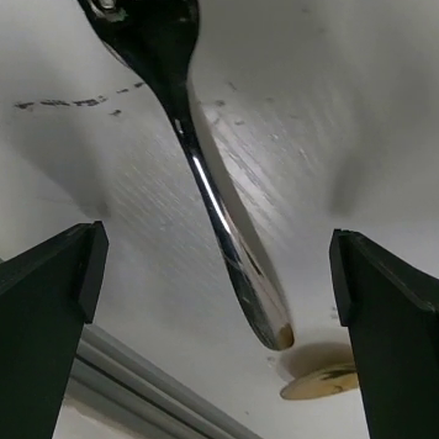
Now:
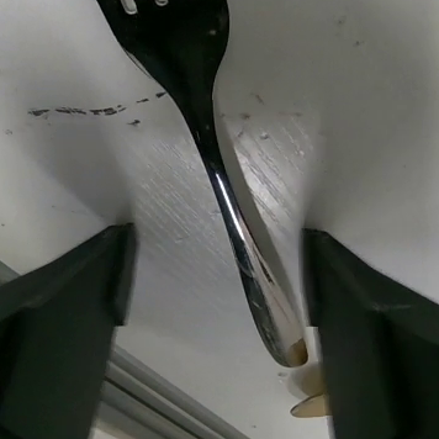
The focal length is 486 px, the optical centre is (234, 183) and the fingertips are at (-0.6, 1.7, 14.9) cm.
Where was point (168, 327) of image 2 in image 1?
[156, 314]
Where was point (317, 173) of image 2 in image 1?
[292, 156]
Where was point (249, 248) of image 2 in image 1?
[232, 233]
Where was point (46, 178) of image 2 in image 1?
[32, 169]
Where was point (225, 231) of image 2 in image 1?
[207, 217]
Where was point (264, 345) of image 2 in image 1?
[253, 331]
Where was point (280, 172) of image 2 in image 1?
[256, 156]
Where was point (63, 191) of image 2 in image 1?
[48, 182]
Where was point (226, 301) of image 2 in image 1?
[212, 286]
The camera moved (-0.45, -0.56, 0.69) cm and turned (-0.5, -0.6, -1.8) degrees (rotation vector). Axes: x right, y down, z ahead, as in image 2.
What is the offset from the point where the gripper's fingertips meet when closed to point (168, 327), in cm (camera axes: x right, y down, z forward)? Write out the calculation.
Same point in image 1: (156, 314)
Lens distortion: small
With the camera's turn undone = (156, 314) rotated by (0.5, 0.6, 1.8) degrees = (157, 307)
Shift in y = 307 - 327 = -20 px
Pixels from centre = 307 - 183 = 124 px
Depth = (focal length × move down - pixels from centre × move ahead) / shift = (486 × (-0.56) - 124 × 0.69) / (-20) = (-272.16 - 85.56) / (-20) = -357.72 / (-20) = 17.9 cm
Right of the camera = (x - centre x) × depth / focal length = (168 - 234) × 17.9 / 486 = -2.4 cm
Down from the camera = (y - centre y) × depth / focal length = (327 - 183) × 17.9 / 486 = 5.3 cm
From the fingertips = (right, down, depth) - fingertips = (-2.4, 5.3, 17.9) - (-0.6, 1.7, 14.9) = (-1.8, 3.6, 3.0) cm
Would the fingertips close on that exact spot? no
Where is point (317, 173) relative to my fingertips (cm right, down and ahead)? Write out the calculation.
Same point in image 1: (292, 156)
Lens distortion: small
With the camera's turn undone = (292, 156) rotated by (0.5, 0.6, 1.8) degrees = (298, 154)
Shift in x = 298 - 317 = -19 px
Pixels from centre = 298 - 234 = 64 px
Depth = (focal length × move right - pixels from centre × move ahead) / shift = (486 × (-0.45) - 64 × 0.69) / (-19) = (-218.7 - 44.16) / (-19) = -262.86 / (-19) = 13.8 cm
Right of the camera = (x - centre x) × depth / focal length = (317 - 234) × 13.8 / 486 = 2.4 cm
Down from the camera = (y - centre y) × depth / focal length = (173 - 183) × 13.8 / 486 = -0.3 cm
From the fingertips = (right, down, depth) - fingertips = (2.4, -0.3, 13.8) - (-0.6, 1.7, 14.9) = (3.0, -2.0, -1.1) cm
Would the fingertips close on that exact spot? no
